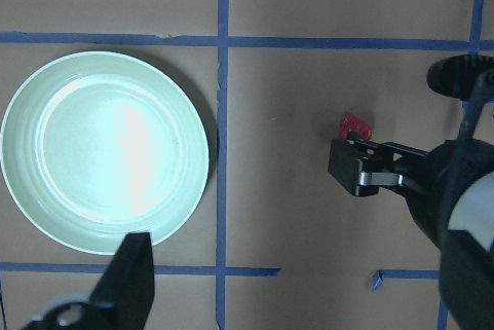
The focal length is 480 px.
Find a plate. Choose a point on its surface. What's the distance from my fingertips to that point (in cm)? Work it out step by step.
Where the fingertips would meet: pixel (295, 245), depth ≈ 15.9 cm
Plate: pixel (105, 151), depth ≈ 47.2 cm
Forward = object depth - fingertip depth = 47.2 - 15.9 = 31.3 cm
Right of the fingertips ≈ -16.5 cm
Down from the fingertips ≈ -1.6 cm
Straight-line distance = sqrt(forward^2 + right^2 + down^2) = sqrt(31.3^2 + (-16.5)^2 + (-1.6)^2) = 35.4 cm
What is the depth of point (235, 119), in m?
0.469
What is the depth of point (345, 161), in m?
0.355
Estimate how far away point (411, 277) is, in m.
0.502
